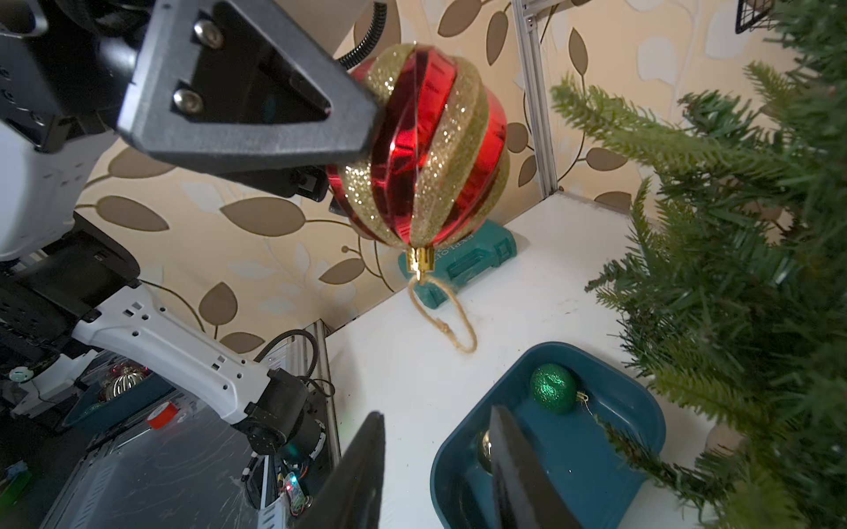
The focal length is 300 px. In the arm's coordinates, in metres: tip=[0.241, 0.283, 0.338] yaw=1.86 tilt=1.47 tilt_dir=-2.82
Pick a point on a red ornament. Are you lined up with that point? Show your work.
Red ornament: at (427, 146)
Where the gripper would land if it went straight down: below the picture
Offset right in the picture ~ 0.023 m
Offset up in the picture ~ 0.039 m
Picture right, in the arm's axes = (cos(yaw), sin(yaw)) = (cos(1.86), sin(1.86)) = (-0.285, 0.958)
Picture up, in the arm's axes = (-sin(yaw), cos(yaw)) = (-0.958, -0.285)
Move = offset right * picture right + offset up * picture up = 0.023 * (-0.285, 0.958) + 0.039 * (-0.958, -0.285) = (-0.044, 0.011) m
Goal = tip + move = (0.241, 0.283) + (-0.044, 0.011) = (0.197, 0.294) m
Length of the move = sqrt((-0.044)**2 + 0.011**2) = 0.045 m
Lined up (within 0.02 m)? 0.045 >= 0.02, so no
